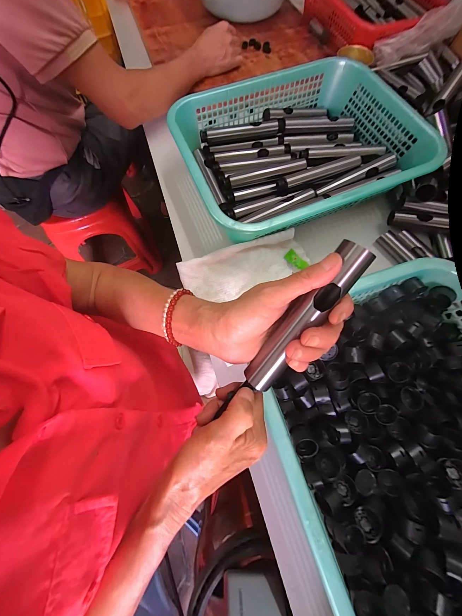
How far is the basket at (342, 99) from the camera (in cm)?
42.5
